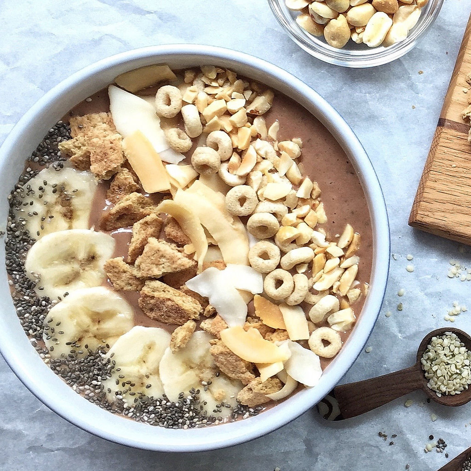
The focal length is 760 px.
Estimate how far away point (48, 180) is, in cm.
29.9
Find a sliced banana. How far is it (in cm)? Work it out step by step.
Pixel: (86, 322)
Opposite edges: (44, 339), (128, 304)
Size in the image = √((128 − 44)² + (339 − 304)²) = 91 px
True size ≈ 3.6 cm
Depth = focal length × true size ÷ size in the image = 760 × 3.6 ÷ 91 = 30.1 cm
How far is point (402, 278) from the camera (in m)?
0.316
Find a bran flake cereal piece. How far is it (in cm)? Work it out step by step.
Pixel: (94, 145)
Opposite edges: (77, 117), (112, 175)
Size in the image = √((112 − 77)² + (175 − 117)²) = 68 px
True size ≈ 2.6 cm
Depth = focal length × true size ÷ size in the image = 760 × 2.6 ÷ 68 = 29.1 cm
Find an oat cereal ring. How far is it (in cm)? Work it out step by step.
Pixel: (326, 337)
Opposite edges: (309, 337), (341, 347)
Size in the image = √((341 − 309)² + (347 − 337)²) = 34 px
True size ≈ 1.3 cm
Depth = focal length × true size ÷ size in the image = 760 × 1.3 ÷ 34 = 29.1 cm
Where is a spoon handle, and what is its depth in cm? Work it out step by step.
Pixel: (376, 391)
Opposite edges: (339, 404), (422, 376)
Size in the image = √((422 − 339)² + (404 − 376)²) = 88 px
True size ≈ 3.6 cm
Depth = focal length × true size ÷ size in the image = 760 × 3.6 ÷ 88 = 31.1 cm
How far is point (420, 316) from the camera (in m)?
0.317
